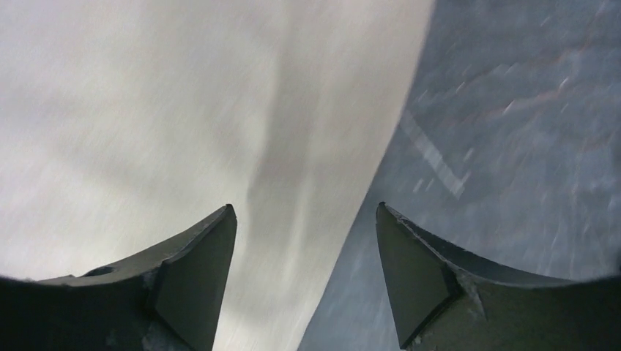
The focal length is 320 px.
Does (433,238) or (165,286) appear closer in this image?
(165,286)

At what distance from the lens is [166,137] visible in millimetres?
168

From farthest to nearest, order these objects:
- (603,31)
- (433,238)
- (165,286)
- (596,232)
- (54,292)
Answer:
(596,232), (603,31), (433,238), (165,286), (54,292)

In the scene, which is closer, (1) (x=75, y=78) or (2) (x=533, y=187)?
(1) (x=75, y=78)

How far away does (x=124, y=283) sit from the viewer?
0.061 metres

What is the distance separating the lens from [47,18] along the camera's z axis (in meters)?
0.153

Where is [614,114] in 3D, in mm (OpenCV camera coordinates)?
(186, -38, 191)

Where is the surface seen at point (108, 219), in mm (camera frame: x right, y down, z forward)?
(-110, 23, 172)

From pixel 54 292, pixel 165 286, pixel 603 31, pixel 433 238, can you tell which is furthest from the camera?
pixel 603 31

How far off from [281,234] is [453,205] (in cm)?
10.5

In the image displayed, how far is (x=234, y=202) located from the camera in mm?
177

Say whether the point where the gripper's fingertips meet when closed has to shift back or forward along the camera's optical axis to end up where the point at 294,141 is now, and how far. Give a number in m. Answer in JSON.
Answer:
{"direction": "forward", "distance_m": 0.025}

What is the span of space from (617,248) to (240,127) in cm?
25.4

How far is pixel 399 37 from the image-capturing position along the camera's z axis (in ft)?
0.561

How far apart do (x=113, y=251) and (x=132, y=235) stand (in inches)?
0.55

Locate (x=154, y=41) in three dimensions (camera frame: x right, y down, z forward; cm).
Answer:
(-7.8, -6.9, 15.9)

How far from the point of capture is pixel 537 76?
0.182 meters

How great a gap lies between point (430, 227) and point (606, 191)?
0.117 meters

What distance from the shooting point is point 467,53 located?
0.176m

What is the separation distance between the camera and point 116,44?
158mm

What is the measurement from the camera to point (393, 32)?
17.0 centimetres

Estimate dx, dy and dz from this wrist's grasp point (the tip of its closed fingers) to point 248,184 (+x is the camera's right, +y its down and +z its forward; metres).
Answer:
(-0.032, -0.012, 0.027)

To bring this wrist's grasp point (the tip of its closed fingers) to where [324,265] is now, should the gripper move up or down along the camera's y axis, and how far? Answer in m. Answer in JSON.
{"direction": "down", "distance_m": 0.036}

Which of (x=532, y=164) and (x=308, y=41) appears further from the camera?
(x=532, y=164)

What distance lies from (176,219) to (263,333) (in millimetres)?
87

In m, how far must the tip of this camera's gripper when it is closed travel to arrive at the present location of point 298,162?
0.037

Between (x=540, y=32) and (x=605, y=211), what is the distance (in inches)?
4.83
